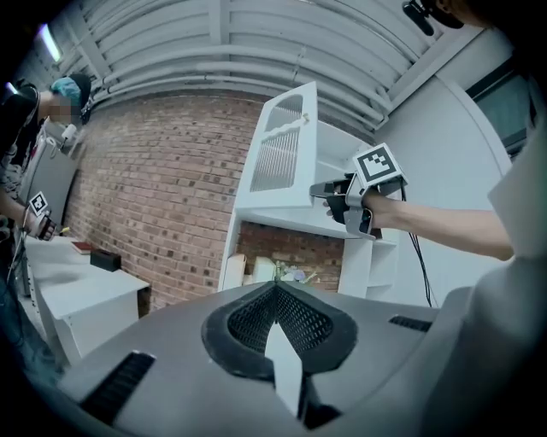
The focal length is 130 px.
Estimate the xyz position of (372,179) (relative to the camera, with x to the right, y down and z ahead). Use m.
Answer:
(0.156, -0.061, 0.175)

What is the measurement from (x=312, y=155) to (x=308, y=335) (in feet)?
1.251

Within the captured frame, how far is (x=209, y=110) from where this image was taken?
87.4cm

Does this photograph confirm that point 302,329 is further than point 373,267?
No

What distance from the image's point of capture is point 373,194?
19.6 centimetres

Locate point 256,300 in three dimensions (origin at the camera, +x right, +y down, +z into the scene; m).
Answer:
(-0.013, 0.058, 0.080)

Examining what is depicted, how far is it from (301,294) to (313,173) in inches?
12.06

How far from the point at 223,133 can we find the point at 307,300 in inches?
44.69

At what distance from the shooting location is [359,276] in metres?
0.610

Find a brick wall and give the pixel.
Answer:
[154, 197]

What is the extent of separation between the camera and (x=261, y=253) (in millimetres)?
776

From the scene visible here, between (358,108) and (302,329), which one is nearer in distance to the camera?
(302,329)

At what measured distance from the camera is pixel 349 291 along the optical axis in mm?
651

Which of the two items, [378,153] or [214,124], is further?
[214,124]

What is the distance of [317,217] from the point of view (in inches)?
31.77

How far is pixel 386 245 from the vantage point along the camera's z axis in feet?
2.253

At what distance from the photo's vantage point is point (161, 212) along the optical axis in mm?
690

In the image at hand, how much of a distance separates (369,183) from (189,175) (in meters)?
0.967
